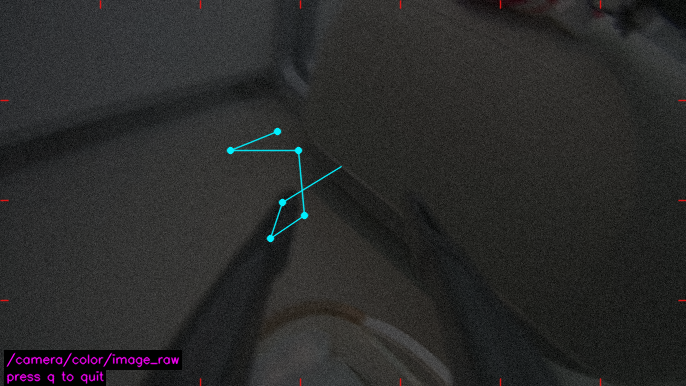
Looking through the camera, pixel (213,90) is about 0.594 meters away.
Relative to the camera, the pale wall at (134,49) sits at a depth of 0.379 meters.
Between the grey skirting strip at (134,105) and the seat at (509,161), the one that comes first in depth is the seat.
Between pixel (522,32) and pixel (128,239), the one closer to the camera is pixel (522,32).
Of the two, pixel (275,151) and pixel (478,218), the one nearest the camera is pixel (478,218).
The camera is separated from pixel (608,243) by 0.221 meters.
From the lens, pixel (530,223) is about 0.254 meters away.
